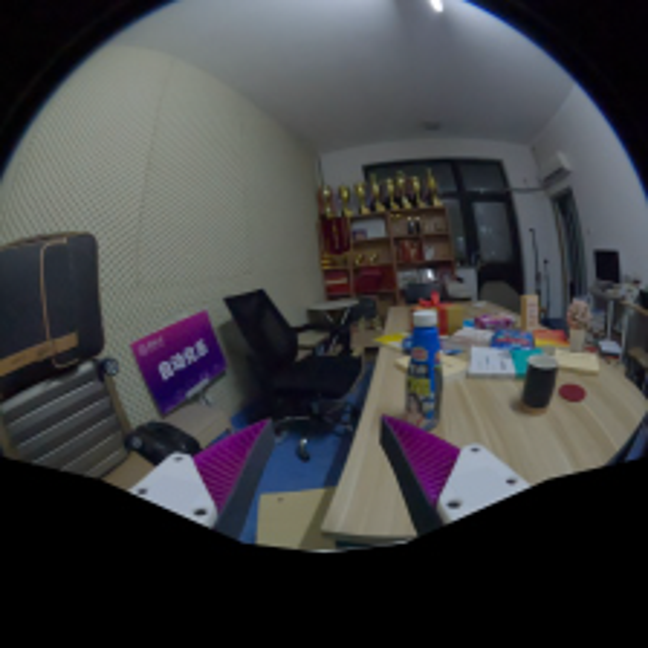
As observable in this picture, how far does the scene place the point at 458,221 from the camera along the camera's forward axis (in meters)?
3.14

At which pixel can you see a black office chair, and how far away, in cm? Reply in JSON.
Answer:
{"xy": [282, 354], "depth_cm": 167.6}

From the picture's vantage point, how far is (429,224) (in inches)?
121.42

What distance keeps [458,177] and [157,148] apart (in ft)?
12.50

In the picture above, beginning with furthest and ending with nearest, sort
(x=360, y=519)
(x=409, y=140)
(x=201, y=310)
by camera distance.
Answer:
(x=409, y=140), (x=201, y=310), (x=360, y=519)

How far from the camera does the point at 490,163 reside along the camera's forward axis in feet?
8.87

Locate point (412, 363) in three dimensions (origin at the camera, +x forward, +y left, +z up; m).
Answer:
(0.403, -0.145, -0.068)

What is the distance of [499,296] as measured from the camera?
2660mm

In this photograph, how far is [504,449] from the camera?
0.29 m

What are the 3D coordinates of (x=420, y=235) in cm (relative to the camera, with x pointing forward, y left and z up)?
(310.1, -128.4, 117.1)

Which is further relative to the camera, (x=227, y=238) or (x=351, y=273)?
(x=351, y=273)

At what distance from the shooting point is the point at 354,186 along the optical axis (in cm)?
324.0

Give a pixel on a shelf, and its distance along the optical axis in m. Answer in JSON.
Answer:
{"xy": [386, 238], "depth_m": 3.264}

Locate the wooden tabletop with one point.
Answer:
(383,464)

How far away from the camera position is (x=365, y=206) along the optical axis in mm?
3239

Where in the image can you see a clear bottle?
(426, 377)

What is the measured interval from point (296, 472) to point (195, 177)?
1.94 m

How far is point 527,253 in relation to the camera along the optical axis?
2813mm

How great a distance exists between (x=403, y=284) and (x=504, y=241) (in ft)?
6.07

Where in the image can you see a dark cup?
(539,383)

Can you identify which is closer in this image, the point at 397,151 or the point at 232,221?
the point at 232,221

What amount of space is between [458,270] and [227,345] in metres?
3.18
